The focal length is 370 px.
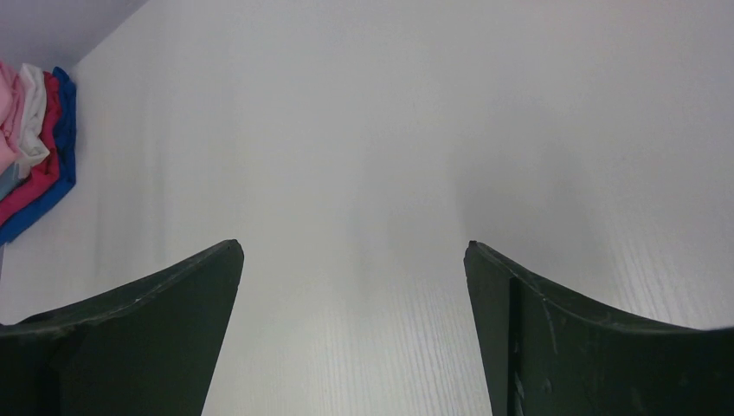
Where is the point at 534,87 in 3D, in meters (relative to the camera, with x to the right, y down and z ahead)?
(0.113, -0.078, 0.243)

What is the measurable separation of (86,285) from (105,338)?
529 millimetres

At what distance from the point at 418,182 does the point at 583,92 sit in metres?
0.119

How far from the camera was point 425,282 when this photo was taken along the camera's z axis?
257mm

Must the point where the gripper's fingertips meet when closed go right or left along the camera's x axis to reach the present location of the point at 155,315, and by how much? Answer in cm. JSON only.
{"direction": "left", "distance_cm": 4.5}

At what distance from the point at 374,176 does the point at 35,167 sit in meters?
0.549

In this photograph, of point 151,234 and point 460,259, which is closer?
point 460,259

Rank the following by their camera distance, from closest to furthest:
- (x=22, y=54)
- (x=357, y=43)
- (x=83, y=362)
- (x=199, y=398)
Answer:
1. (x=83, y=362)
2. (x=199, y=398)
3. (x=357, y=43)
4. (x=22, y=54)

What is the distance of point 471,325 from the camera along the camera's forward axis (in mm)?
236

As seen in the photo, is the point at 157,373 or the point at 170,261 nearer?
the point at 157,373

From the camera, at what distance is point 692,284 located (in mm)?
186

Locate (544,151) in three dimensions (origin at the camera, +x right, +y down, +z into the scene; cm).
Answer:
(11.5, -3.4, 23.3)

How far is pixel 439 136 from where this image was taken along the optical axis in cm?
27.1

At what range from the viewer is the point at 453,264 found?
0.816 ft

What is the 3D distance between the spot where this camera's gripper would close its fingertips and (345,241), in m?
0.147

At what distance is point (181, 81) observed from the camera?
46.1 cm

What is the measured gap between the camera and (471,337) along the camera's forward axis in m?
0.235

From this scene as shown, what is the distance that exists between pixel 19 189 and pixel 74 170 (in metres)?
0.074

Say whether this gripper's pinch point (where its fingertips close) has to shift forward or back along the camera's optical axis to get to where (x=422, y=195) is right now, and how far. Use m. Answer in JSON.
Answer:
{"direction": "forward", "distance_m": 0.120}

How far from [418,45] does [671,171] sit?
0.190 meters

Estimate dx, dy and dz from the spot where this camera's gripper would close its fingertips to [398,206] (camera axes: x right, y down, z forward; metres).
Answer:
(0.032, -0.017, 0.129)

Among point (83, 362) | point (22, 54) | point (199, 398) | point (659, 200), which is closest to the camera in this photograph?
point (83, 362)

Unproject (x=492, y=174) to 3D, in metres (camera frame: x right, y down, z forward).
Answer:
(0.086, -0.021, 0.247)

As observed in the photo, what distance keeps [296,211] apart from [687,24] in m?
0.290

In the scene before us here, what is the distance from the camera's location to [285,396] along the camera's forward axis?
0.977ft

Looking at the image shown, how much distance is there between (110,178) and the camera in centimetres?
50.9

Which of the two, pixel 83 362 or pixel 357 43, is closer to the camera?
pixel 83 362
